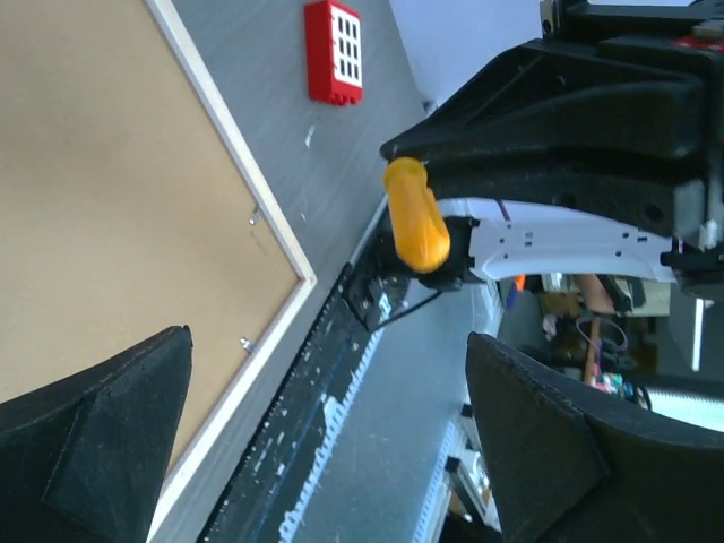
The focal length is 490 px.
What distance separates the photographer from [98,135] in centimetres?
32.2

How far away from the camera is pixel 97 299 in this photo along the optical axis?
322mm

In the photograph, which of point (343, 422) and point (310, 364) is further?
point (343, 422)

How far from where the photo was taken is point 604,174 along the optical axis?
7.17 inches

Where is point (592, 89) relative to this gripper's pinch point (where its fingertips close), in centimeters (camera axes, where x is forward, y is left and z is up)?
(2.0, -8.9, 8.0)

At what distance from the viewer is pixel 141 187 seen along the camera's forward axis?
1.151 ft

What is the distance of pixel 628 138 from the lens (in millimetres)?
166

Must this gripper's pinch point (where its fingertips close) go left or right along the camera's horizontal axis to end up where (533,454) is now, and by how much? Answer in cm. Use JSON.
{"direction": "right", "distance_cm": 4.4}

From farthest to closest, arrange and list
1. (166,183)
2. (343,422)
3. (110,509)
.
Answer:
(343,422)
(166,183)
(110,509)

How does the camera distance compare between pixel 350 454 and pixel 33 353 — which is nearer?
pixel 33 353

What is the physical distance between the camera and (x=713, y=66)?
0.147 m

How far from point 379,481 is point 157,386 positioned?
0.654 metres

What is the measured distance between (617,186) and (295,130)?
0.389m

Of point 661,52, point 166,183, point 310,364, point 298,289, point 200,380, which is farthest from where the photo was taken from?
point 310,364

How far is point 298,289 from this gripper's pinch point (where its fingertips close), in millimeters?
364

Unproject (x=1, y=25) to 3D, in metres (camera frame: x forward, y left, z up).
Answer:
(0.272, 0.211, 0.144)

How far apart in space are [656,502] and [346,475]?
613mm

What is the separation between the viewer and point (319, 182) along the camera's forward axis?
55.5 centimetres

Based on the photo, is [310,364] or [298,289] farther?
[310,364]

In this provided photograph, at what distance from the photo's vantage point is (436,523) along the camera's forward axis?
2.973ft

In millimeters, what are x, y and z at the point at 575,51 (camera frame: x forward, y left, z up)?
(193, -82, 85)

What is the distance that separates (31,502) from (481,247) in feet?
1.735

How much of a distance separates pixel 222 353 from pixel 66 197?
0.183 m

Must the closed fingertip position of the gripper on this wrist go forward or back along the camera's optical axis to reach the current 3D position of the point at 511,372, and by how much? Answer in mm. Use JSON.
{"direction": "back", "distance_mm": 42}

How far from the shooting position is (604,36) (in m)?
0.199

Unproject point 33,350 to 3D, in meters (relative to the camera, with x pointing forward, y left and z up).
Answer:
(0.288, 0.203, -0.048)

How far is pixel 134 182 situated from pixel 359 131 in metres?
0.346
